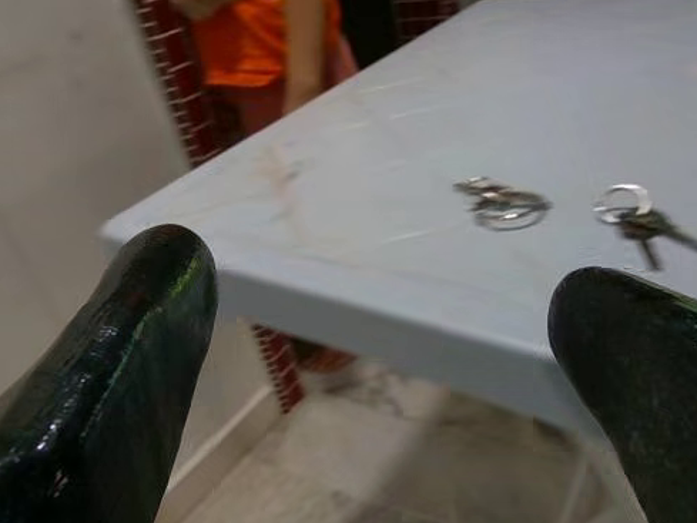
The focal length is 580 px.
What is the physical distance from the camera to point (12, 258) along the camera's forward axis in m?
0.82

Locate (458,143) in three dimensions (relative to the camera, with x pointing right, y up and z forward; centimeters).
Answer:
(9.1, 9.9, 48.0)

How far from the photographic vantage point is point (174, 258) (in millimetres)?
91

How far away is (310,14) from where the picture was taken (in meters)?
0.87

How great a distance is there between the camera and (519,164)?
42.2 centimetres

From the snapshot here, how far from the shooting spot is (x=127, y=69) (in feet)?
2.84

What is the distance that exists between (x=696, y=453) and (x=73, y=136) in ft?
2.96

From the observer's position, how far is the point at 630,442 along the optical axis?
0.08 meters

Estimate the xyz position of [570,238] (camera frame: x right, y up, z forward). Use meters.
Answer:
(0.128, 0.014, 0.333)

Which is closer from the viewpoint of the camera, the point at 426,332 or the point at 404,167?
the point at 426,332

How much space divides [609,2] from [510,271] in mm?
736

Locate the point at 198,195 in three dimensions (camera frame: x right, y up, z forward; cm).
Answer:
(-12.8, 5.7, 50.0)

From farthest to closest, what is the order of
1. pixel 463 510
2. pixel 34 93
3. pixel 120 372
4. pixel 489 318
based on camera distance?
1. pixel 463 510
2. pixel 34 93
3. pixel 489 318
4. pixel 120 372

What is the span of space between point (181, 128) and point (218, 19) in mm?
178

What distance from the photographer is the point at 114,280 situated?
3.23 inches

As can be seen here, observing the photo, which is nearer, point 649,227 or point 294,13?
point 649,227

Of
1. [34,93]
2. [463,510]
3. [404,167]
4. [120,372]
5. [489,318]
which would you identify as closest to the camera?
[120,372]

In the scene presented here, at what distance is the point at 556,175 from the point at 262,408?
3.084 ft

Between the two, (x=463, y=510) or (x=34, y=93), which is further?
(x=463, y=510)

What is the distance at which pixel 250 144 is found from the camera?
1.929 feet

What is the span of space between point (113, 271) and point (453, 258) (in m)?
0.28

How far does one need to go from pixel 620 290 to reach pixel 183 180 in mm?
500

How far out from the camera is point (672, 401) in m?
0.07
